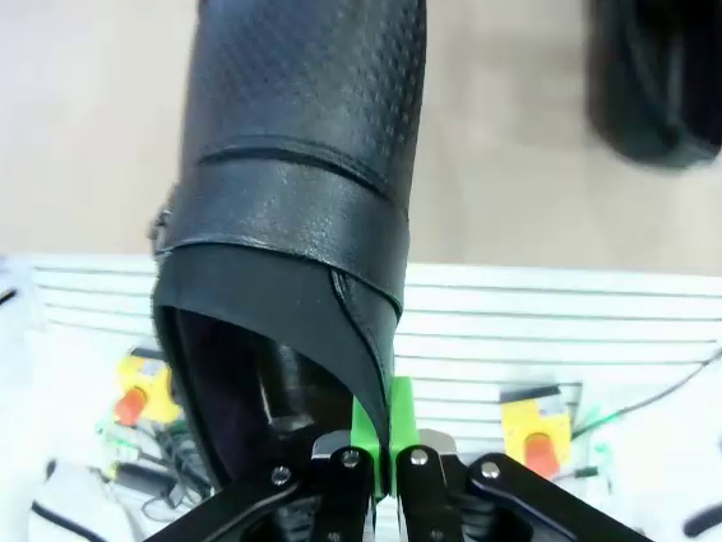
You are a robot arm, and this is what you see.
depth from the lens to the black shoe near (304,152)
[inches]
3.9 in
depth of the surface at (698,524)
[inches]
11.7 in
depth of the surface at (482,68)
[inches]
10.2 in
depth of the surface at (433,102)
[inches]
10.8 in
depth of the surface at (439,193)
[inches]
11.7 in
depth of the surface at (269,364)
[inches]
5.7 in
